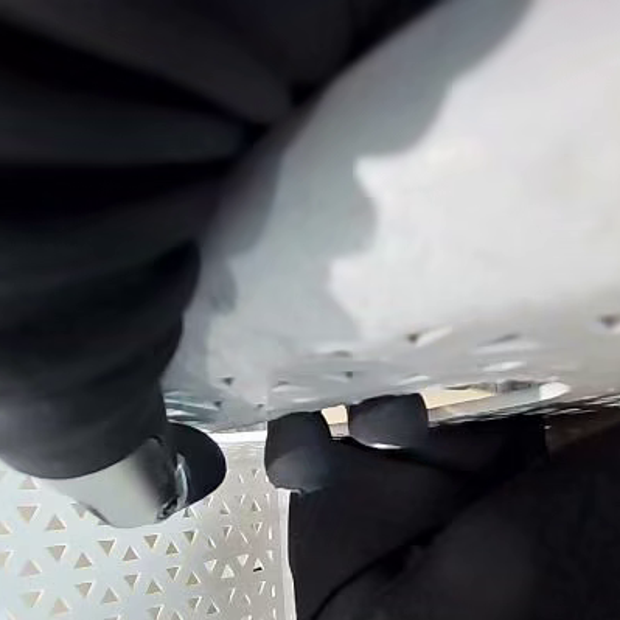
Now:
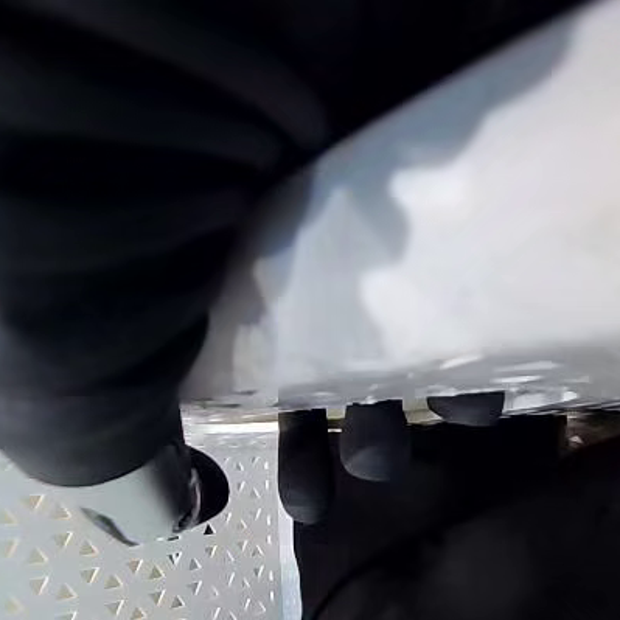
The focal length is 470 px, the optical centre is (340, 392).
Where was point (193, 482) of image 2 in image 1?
on the gripper
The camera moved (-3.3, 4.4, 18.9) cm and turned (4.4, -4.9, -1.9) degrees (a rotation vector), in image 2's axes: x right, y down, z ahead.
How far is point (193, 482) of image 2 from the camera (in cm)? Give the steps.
In image 1: it moves with the camera, so can't triangulate
Depth by eye ≈ 10.1 cm
